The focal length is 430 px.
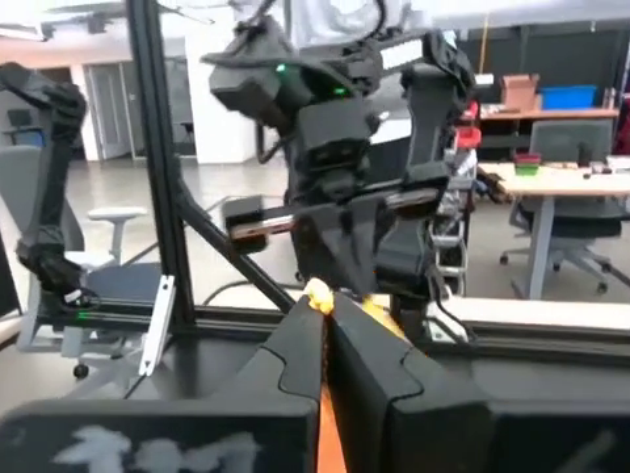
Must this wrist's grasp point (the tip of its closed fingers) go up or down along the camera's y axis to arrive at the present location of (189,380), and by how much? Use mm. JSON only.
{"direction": "down", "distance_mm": 178}

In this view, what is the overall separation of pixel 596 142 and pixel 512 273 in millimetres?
989

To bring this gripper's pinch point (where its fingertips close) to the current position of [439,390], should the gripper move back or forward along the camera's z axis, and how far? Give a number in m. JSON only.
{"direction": "back", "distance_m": 0.049}

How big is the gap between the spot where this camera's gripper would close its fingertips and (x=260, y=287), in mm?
546

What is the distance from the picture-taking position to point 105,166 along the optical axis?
4587 millimetres

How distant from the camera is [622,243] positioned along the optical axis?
11.302 ft

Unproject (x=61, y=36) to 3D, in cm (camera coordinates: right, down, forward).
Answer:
(-252.0, -198.9, 399.2)

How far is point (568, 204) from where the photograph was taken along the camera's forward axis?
263.6 centimetres

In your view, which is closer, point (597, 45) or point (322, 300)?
point (322, 300)

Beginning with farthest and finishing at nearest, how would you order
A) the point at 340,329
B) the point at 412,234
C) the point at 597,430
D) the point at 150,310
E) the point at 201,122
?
the point at 201,122
the point at 150,310
the point at 412,234
the point at 340,329
the point at 597,430

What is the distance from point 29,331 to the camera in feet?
4.558

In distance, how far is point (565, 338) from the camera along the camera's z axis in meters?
0.652

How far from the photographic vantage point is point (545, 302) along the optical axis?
77.1 cm

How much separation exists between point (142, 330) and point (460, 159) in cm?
181.9

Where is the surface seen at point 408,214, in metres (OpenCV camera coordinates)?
(0.079, -0.018, 0.371)

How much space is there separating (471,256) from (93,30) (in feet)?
13.514

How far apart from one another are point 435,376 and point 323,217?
0.845 ft

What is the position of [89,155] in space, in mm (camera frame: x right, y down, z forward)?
(-2487, -891, 4482)

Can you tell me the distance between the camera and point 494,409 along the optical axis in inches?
1.46

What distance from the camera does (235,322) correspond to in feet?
2.277

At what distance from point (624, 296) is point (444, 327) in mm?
2683

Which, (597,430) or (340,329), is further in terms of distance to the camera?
(340,329)

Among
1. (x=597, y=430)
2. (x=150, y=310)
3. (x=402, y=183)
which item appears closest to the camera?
(x=597, y=430)

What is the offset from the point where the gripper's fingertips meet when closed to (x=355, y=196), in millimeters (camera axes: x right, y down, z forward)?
(29, -50, 223)

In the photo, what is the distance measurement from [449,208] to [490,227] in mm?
2049

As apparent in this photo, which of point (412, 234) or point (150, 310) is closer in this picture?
point (412, 234)

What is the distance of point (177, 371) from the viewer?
586mm
